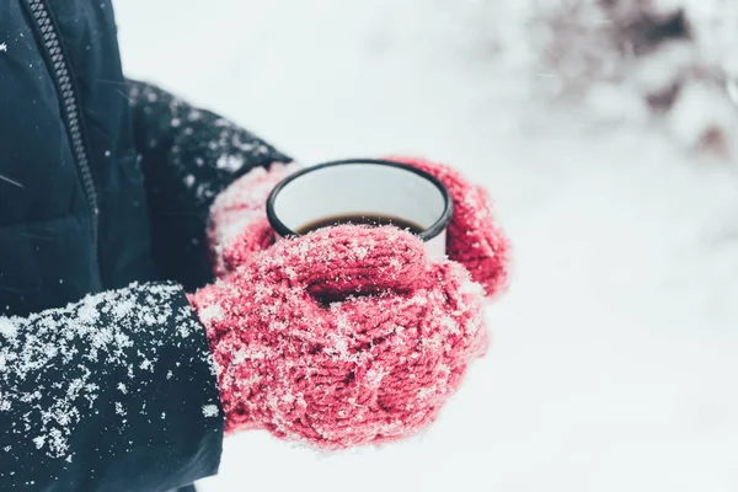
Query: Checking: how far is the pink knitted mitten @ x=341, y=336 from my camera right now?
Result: About 442 mm.
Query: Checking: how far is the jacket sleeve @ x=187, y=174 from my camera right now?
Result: About 616 mm.
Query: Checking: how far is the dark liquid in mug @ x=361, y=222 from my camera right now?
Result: About 535 mm.
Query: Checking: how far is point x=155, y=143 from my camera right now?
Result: About 625 mm.
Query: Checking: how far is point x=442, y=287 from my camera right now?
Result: About 463 mm.
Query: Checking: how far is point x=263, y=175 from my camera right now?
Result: About 604 mm.
